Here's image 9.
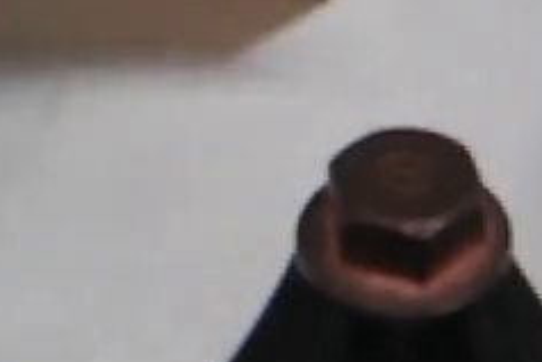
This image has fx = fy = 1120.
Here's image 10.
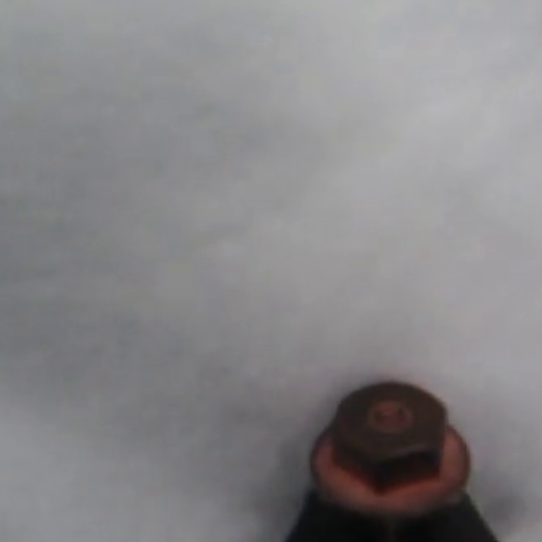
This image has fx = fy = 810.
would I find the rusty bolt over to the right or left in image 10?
Right
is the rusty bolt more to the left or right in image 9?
Right
